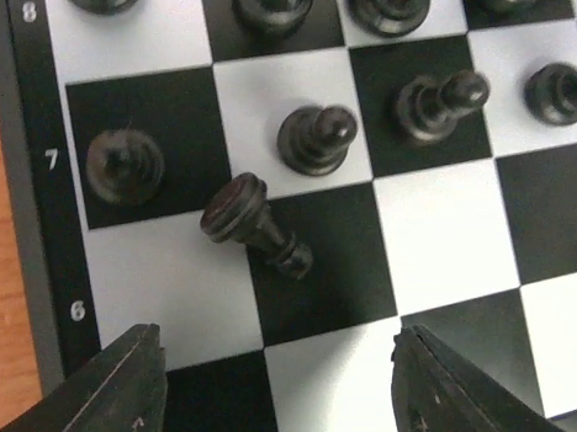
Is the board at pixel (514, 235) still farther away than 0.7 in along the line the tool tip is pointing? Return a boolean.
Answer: true
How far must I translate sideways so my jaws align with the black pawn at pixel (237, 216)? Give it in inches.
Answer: left 0.3 in
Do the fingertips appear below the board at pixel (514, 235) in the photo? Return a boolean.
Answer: true
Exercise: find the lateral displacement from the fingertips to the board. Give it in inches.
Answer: right 2.2 in
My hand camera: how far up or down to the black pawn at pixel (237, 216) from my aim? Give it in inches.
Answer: up 1.2 in
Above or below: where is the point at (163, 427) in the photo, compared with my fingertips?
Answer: below
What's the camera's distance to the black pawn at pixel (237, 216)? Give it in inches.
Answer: roughly 3.4 in
